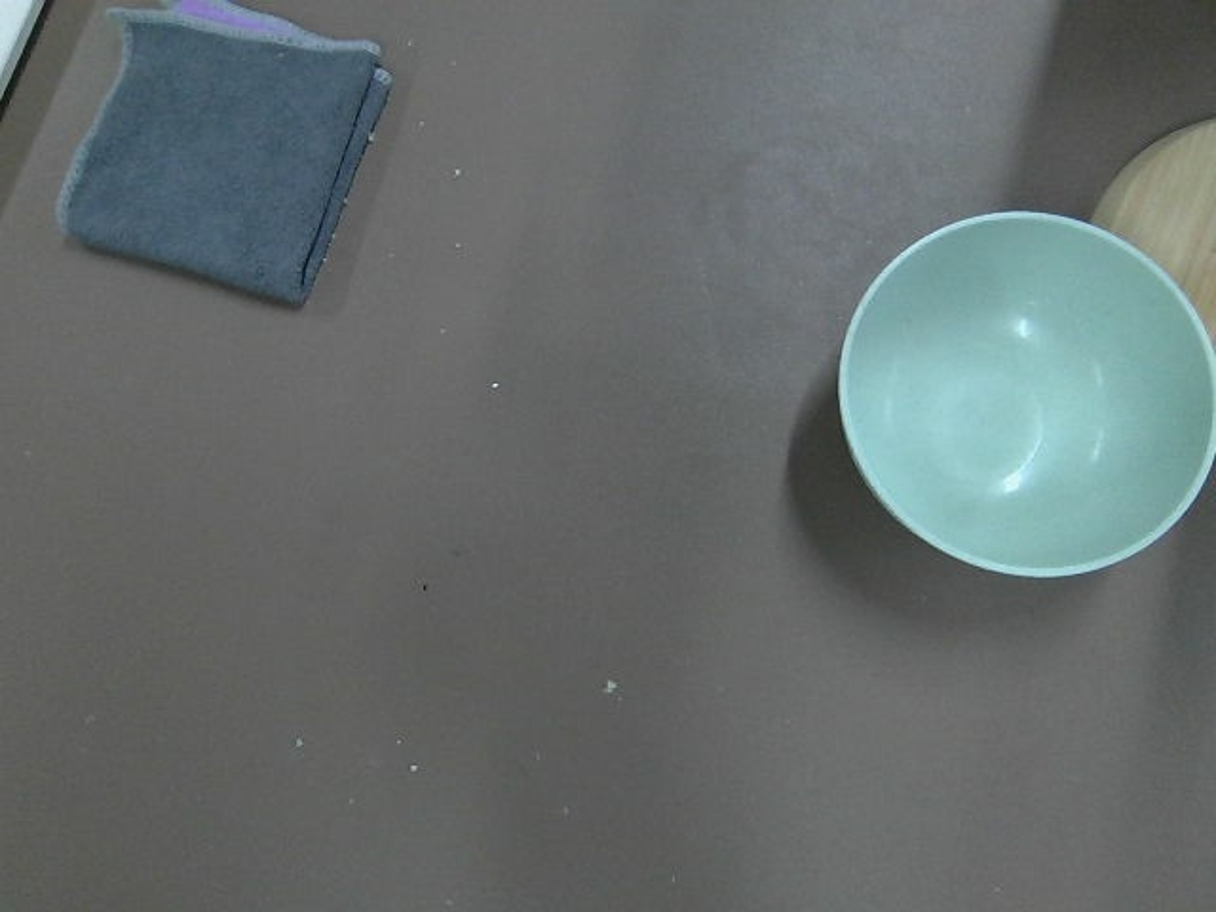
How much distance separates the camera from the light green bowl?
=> approx. 35.9cm
